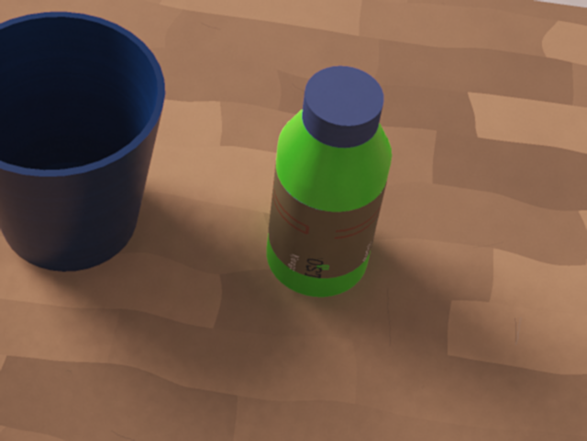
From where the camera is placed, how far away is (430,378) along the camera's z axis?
50.2 cm

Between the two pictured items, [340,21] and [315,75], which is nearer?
[315,75]

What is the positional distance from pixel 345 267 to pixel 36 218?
0.13 meters

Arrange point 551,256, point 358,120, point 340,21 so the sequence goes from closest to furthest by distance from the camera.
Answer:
point 358,120
point 551,256
point 340,21

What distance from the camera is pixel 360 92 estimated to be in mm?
451

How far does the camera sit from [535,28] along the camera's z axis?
0.63 m

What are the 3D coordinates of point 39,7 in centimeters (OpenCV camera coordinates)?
(-12.9, -10.8, 61.0)

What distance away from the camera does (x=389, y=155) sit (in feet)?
1.55

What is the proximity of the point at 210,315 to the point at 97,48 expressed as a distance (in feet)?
0.40

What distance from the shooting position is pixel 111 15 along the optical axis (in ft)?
2.00

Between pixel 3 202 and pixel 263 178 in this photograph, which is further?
pixel 263 178

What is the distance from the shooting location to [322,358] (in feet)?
1.65

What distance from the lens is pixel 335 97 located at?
44.8cm

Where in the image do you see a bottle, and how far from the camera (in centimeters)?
(328,184), 46.0 centimeters

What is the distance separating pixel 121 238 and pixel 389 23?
198 millimetres

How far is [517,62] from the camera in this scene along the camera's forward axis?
61.5 centimetres

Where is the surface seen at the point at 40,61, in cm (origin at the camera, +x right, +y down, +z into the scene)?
(-10.7, -6.7, 50.6)

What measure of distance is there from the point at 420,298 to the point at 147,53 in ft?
0.52
